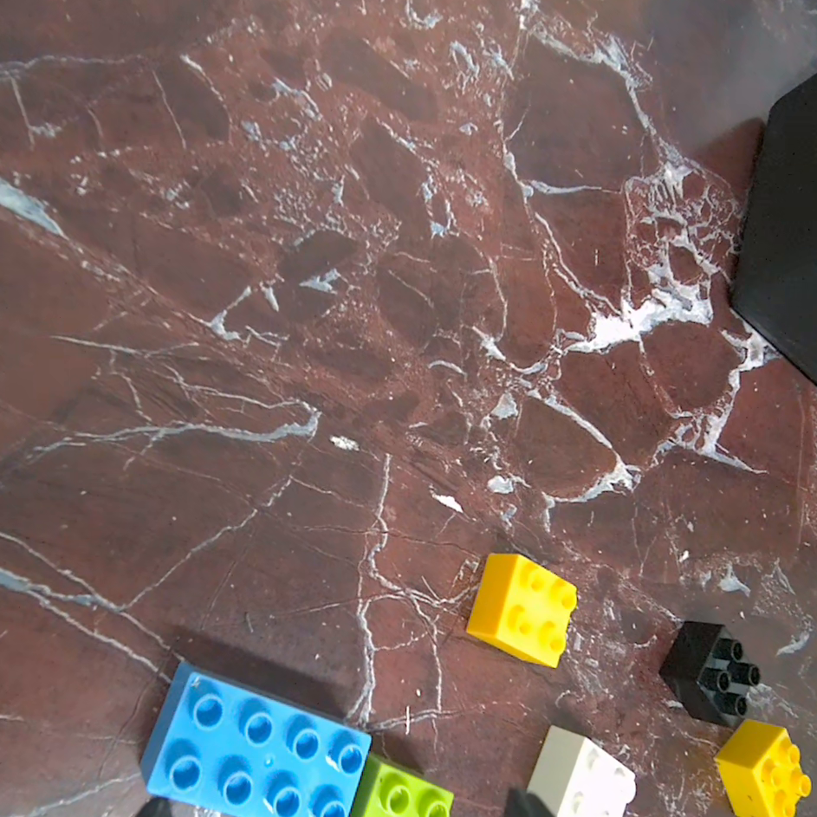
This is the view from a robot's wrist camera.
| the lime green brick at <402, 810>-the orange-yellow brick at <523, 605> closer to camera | The lime green brick. |
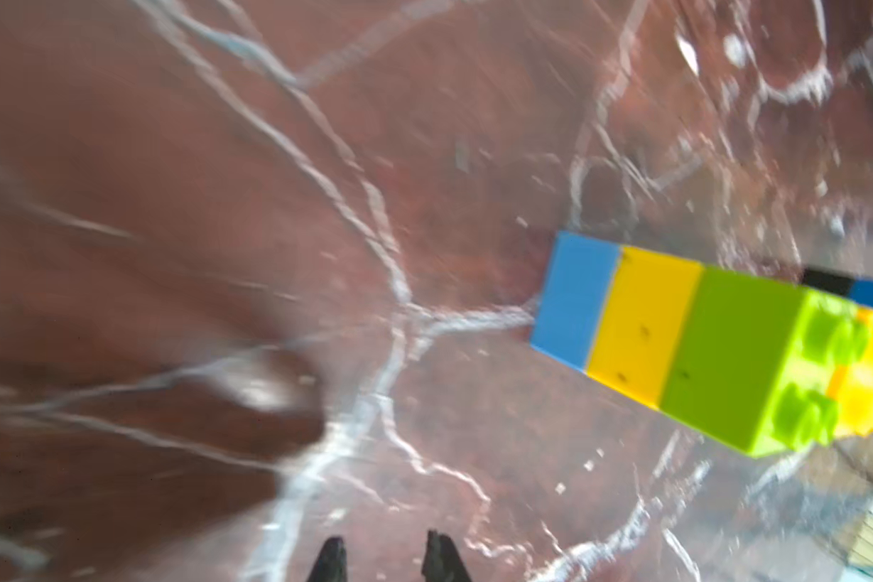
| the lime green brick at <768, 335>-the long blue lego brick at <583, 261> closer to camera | The lime green brick. |
